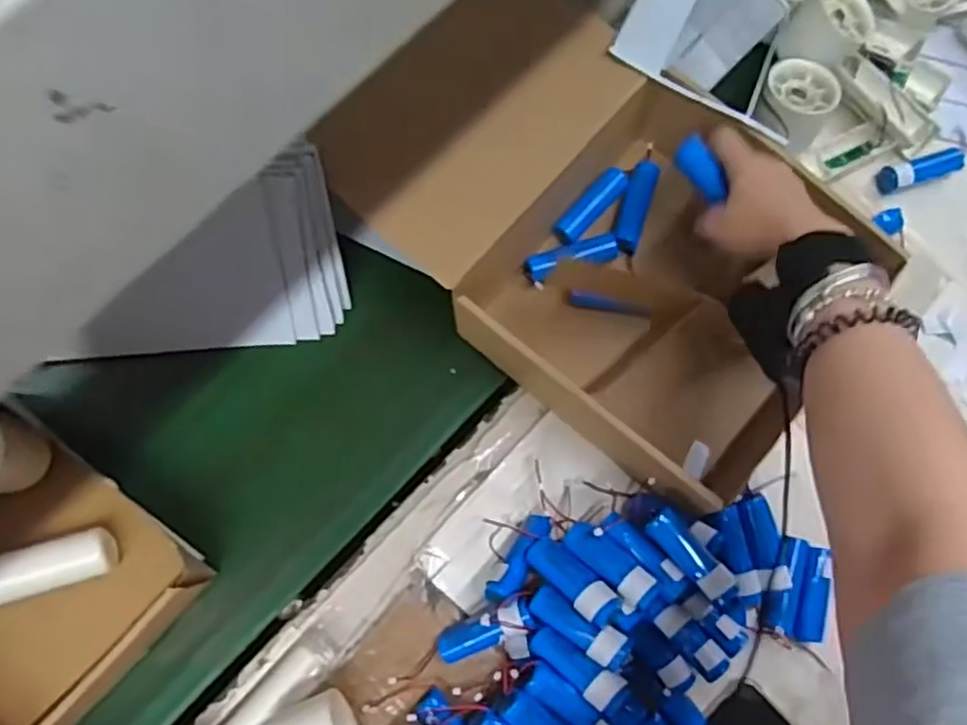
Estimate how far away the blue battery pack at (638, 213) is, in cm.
56.7
